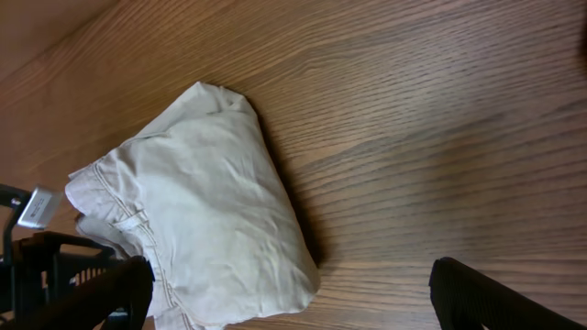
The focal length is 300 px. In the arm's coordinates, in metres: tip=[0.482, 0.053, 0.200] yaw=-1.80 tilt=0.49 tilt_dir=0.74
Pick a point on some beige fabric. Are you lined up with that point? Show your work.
Beige fabric: pixel (180, 197)
Spot straight below the gripper: (381, 169)
Error right in the picture ≈ -0.201 m
Error up in the picture ≈ -0.038 m
Picture right, in the arm's axes = (cos(yaw), sin(yaw)) = (cos(-1.80), sin(-1.80)) = (-0.227, -0.974)
Picture up, in the arm's axes = (-sin(yaw), cos(yaw)) = (0.974, -0.227)
Move = error right × picture right + error up × picture up = -0.201 × (-0.227, -0.974) + (-0.038) × (0.974, -0.227) = (0.009, 0.204) m
Goal = tip + move = (0.482, 0.053) + (0.009, 0.204) = (0.491, 0.257) m
Length of the move = √(0.009² + 0.204²) = 0.204 m
Lined up (within 0.02 m)? 0.204 ≥ 0.02, so no
